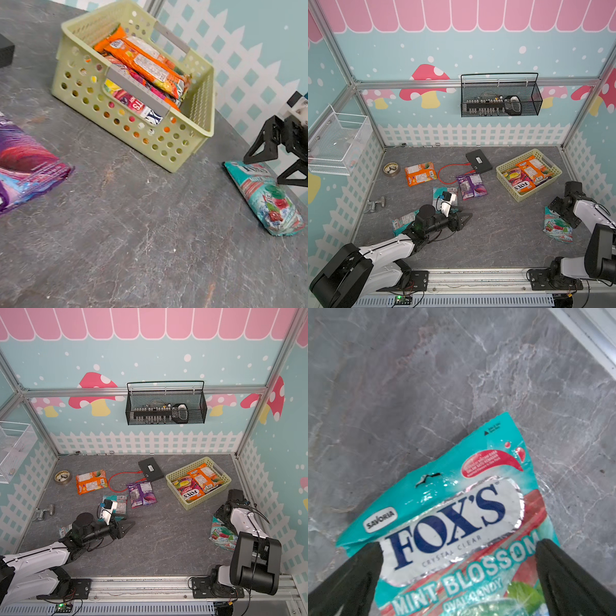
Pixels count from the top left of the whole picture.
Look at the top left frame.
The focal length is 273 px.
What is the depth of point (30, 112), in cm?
31.3
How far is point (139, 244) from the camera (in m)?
0.29
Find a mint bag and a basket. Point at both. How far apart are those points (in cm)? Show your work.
Mint bag: at (269, 203), depth ≈ 45.5 cm
Basket: at (115, 125), depth ≈ 36.1 cm
Offset in the image plane ≈ 25.8 cm
Depth offset = 45.5 - 36.1 = 9.4 cm
Total distance = sqrt(offset in the image plane^2 + depth offset^2) = sqrt(25.8^2 + 9.4^2) = 27.5 cm
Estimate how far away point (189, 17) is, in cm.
73.6
